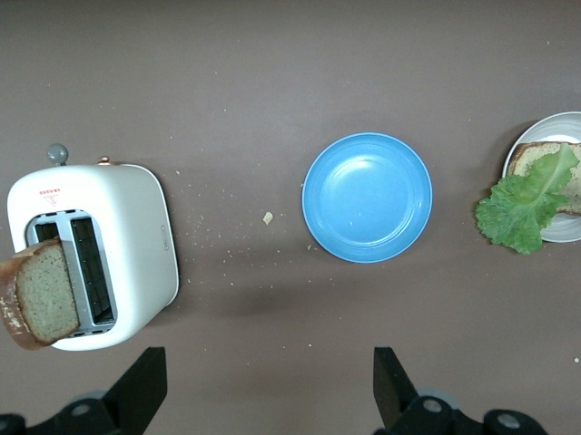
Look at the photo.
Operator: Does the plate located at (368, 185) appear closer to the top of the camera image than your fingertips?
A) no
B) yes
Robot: B
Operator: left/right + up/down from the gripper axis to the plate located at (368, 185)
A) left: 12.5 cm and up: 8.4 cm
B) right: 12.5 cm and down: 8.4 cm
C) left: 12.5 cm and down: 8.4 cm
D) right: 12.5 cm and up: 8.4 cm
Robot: D
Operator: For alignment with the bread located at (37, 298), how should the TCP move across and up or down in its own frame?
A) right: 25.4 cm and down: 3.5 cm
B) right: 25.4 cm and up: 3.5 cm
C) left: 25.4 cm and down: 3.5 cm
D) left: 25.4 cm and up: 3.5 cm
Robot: C
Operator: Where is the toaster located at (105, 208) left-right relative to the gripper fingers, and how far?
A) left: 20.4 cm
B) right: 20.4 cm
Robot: A
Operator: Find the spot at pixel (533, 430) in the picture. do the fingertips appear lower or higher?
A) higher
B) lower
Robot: A
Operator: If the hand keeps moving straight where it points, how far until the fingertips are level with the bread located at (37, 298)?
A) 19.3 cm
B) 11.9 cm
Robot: A
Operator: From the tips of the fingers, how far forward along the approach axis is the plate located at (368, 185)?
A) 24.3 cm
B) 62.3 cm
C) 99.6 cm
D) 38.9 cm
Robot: D
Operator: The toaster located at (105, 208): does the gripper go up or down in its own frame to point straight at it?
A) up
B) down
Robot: A
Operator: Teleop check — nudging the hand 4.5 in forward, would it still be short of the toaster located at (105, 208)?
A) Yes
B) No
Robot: A
